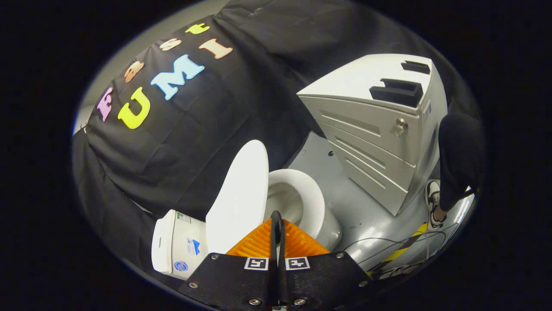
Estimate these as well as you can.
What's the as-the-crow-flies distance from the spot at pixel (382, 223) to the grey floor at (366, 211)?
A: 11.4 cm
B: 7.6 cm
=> A: 11.4 cm
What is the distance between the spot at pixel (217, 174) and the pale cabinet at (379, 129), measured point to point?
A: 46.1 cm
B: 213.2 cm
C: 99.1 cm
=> C: 99.1 cm
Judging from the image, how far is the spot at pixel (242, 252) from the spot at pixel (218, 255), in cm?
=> 2.1 cm
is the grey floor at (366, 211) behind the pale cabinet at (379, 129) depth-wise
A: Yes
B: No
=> A: Yes
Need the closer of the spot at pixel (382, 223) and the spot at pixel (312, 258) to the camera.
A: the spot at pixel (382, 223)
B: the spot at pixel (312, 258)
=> B: the spot at pixel (312, 258)
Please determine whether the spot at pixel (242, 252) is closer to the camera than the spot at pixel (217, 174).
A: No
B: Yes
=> B: Yes
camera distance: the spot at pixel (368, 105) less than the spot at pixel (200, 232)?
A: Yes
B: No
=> A: Yes
